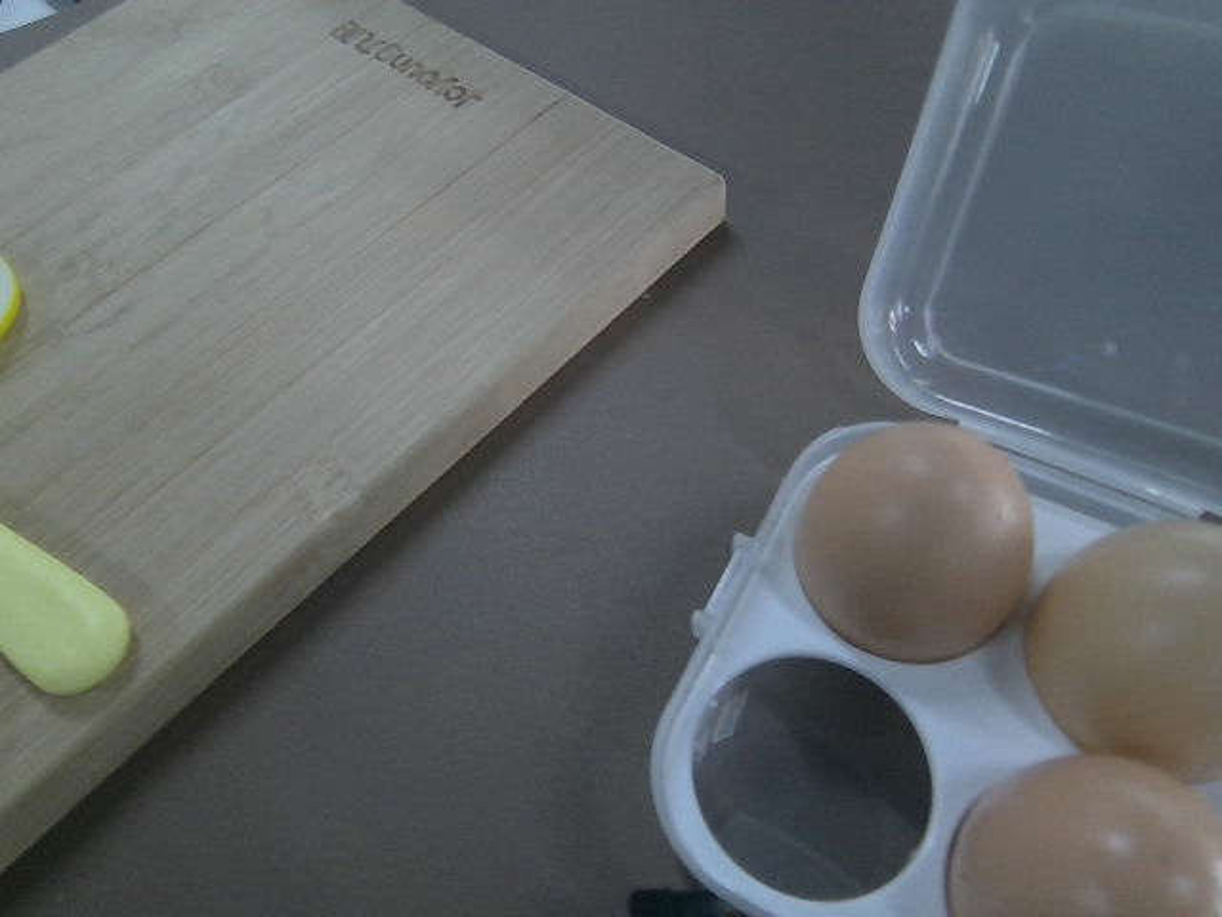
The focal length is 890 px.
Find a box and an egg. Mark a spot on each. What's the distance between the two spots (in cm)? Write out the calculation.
Box: at (850, 820), depth ~ 18.2 cm
Egg: at (913, 535), depth ~ 15.8 cm
Gap across the image ~ 6.0 cm
Depth gap = 18.2 - 15.8 = 2.4 cm
Straight-line distance = sqrt(gap across the image**2 + depth gap**2) = sqrt(6.0**2 + 2.4**2) = 6.5 cm
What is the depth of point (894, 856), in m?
0.177
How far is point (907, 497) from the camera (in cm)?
16.0
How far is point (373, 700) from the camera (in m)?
0.204
